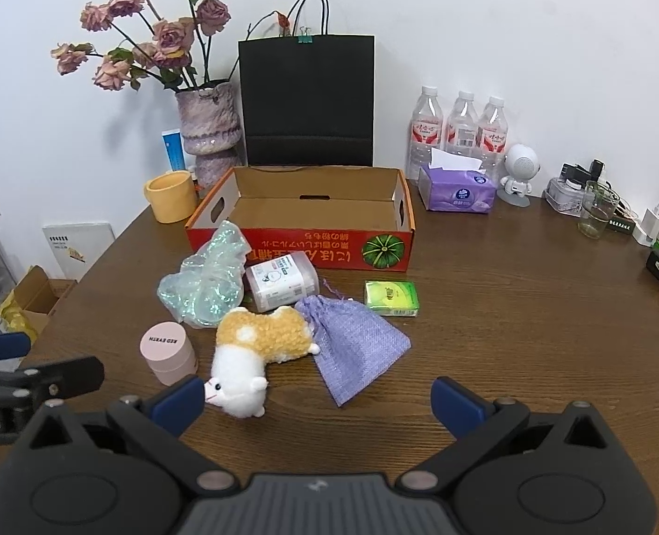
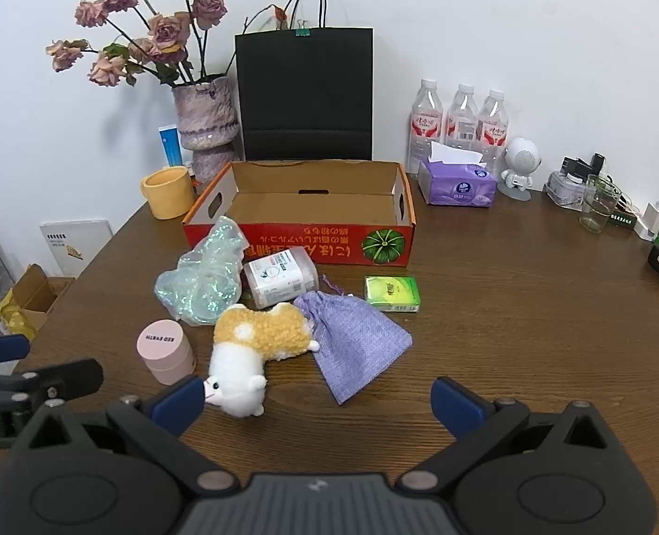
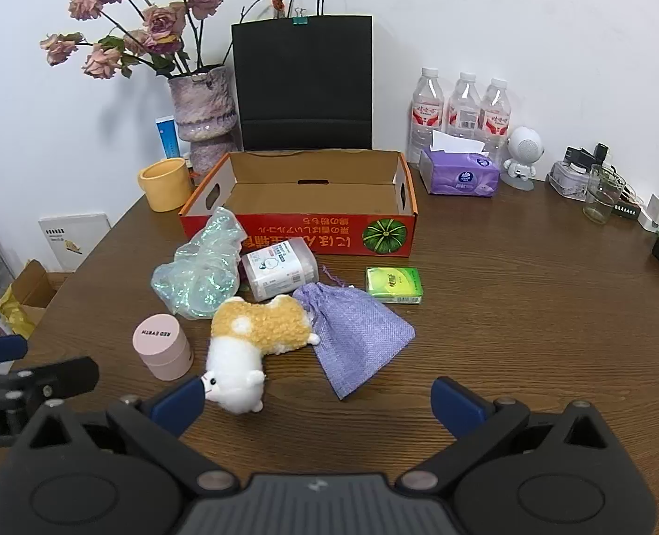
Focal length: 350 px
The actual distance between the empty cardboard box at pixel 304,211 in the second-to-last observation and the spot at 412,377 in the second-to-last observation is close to 36.8 centimeters.
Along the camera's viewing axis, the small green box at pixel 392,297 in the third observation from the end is 42.8 centimeters out.
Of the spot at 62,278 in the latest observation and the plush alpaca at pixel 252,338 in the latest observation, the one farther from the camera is the spot at 62,278 in the latest observation.
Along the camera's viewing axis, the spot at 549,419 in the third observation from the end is 7.2 centimeters out.
